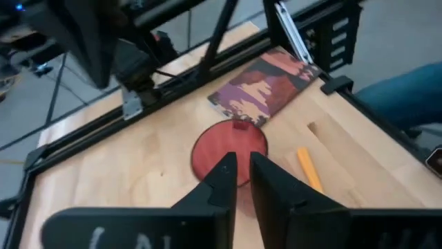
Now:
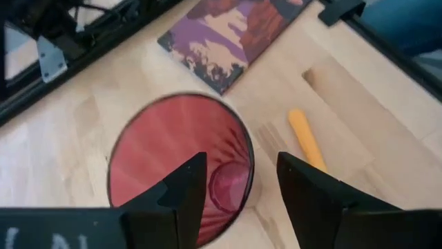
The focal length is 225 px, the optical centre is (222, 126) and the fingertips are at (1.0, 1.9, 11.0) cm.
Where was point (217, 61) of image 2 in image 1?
[248, 113]
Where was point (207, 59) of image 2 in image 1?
[241, 111]
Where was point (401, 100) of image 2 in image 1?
[378, 146]
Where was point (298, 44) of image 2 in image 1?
[305, 105]
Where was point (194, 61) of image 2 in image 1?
[232, 112]
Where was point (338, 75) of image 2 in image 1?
[332, 127]
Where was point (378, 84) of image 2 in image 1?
[361, 135]
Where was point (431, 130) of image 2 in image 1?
[398, 166]
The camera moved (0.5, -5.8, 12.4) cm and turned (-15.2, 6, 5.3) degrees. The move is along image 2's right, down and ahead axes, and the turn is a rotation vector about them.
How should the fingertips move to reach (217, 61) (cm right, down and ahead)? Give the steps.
In image 1: (248, 113)
Lens distortion: small, but the point shifts too little to triangulate reliably
Estimated depth: about 33.2 cm
Right of the camera = (x - centre x) * depth / focal length = (217 - 222) * 33.2 / 225 = -0.7 cm
Down from the camera = (y - centre y) * depth / focal length = (61 - 126) * 33.2 / 225 = -9.6 cm
Offset = (right, down, depth) - fingertips = (-0.7, -9.6, 33.2) - (1.0, 1.9, 11.0) = (-1.7, -11.5, 22.2) cm
Would closing now pinch that exact spot? no
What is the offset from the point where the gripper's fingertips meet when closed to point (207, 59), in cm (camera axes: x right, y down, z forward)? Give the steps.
In image 1: (241, 111)
Lens distortion: small, but the point shifts too little to triangulate reliably
Estimated depth: about 33.9 cm
Right of the camera = (x - centre x) * depth / focal length = (207 - 222) * 33.9 / 225 = -2.3 cm
Down from the camera = (y - centre y) * depth / focal length = (59 - 126) * 33.9 / 225 = -10.1 cm
Offset = (right, down, depth) - fingertips = (-2.3, -10.1, 33.9) - (1.0, 1.9, 11.0) = (-3.3, -12.0, 22.9) cm
Would closing now pinch that exact spot? no
